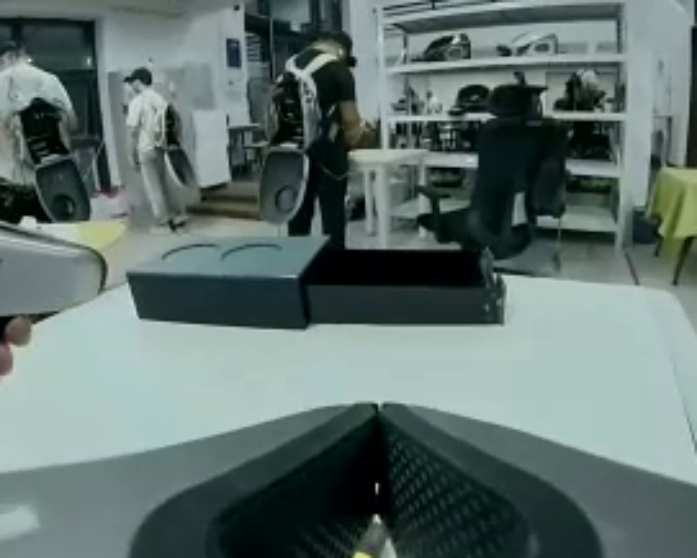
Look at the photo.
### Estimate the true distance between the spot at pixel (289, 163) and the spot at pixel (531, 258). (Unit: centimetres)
Approx. 174.0 centimetres.

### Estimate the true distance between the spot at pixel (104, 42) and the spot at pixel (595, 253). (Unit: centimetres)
Approx. 547.5 centimetres.

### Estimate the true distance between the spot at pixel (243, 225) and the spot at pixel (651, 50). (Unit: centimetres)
Approx. 403.6 centimetres.

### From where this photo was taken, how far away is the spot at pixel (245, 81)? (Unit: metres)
Approx. 5.264 metres.

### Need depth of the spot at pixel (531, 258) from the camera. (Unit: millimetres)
Approx. 2531 millimetres.

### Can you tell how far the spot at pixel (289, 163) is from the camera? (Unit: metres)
Approx. 2.119 metres.

